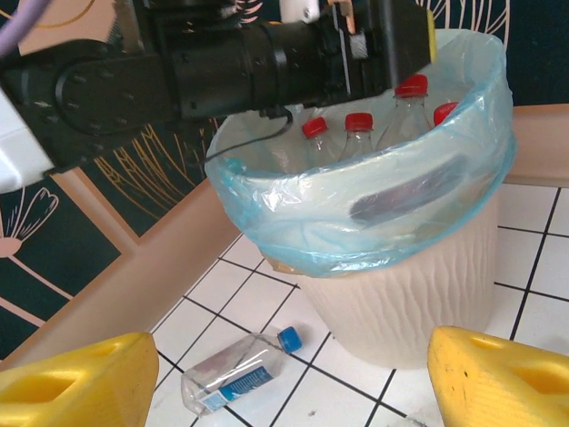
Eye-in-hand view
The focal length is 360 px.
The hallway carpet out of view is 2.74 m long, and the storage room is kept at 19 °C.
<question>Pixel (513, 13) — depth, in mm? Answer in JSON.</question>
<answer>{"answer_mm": 458}</answer>
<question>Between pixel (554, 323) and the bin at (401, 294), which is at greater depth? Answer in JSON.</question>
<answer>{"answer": "pixel (554, 323)"}</answer>
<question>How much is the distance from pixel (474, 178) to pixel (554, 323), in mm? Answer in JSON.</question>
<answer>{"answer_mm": 267}</answer>
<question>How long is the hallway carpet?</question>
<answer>The hallway carpet is 2.74 m long.</answer>
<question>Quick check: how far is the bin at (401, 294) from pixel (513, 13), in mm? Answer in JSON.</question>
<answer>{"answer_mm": 407}</answer>
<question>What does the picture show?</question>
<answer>A black robot arm reaches over a white bin lined with a bluish plastic bag holding red-capped bottles, while a blue-capped bottle lies on the white tiled floor.</answer>
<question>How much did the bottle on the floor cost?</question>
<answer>Can't tell from the photo.</answer>
